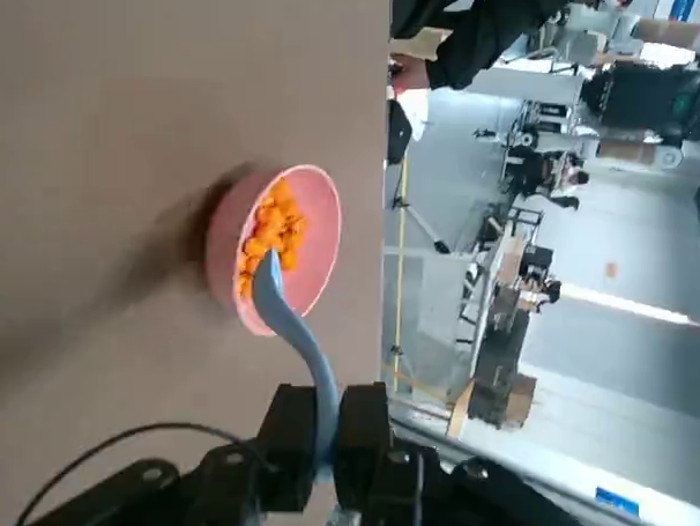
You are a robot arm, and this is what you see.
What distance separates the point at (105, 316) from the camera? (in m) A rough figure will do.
0.28 meters
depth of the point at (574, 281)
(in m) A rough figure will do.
6.28 meters
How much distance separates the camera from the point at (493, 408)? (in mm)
3033 millimeters
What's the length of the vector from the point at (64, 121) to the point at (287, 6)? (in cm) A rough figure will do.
21 centimeters
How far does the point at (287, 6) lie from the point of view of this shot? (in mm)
357 millimeters
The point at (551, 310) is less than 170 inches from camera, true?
No
